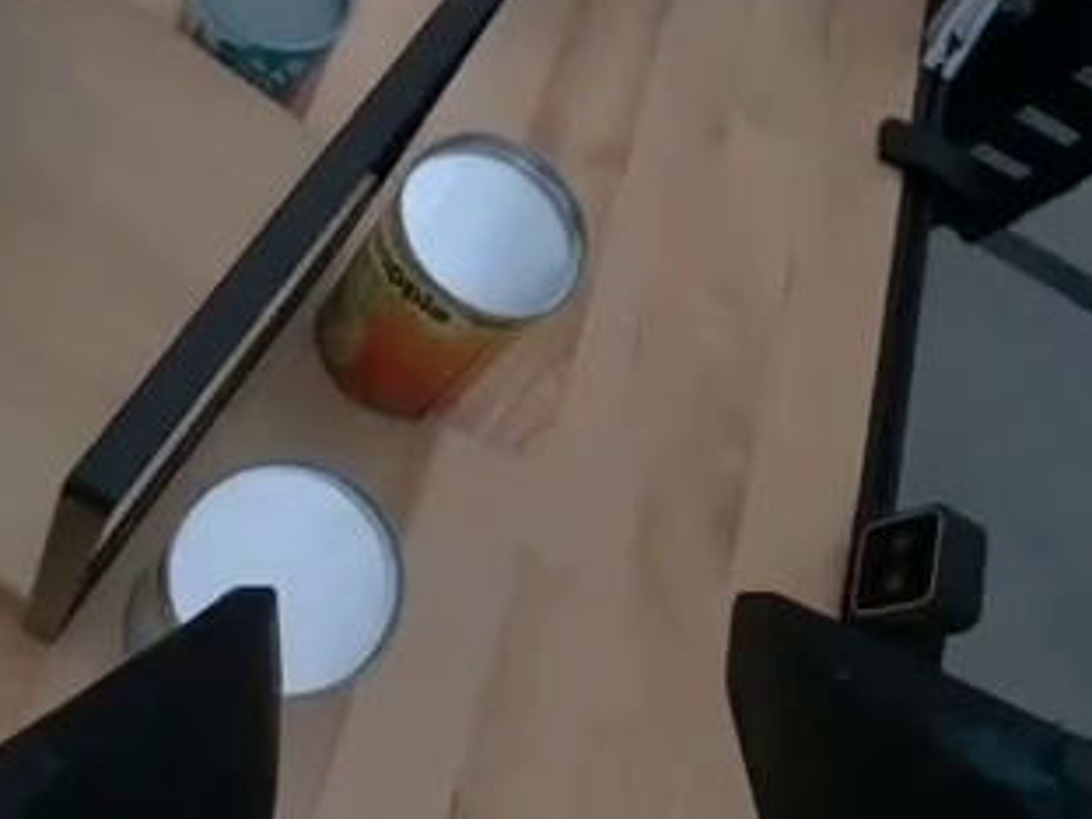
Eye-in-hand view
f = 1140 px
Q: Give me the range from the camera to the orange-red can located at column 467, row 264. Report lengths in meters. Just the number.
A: 0.367
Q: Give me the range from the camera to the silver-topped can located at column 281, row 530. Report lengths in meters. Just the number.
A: 0.319
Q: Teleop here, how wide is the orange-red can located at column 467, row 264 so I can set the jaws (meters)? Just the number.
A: 0.058
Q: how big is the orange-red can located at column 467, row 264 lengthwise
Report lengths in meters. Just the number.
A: 0.112
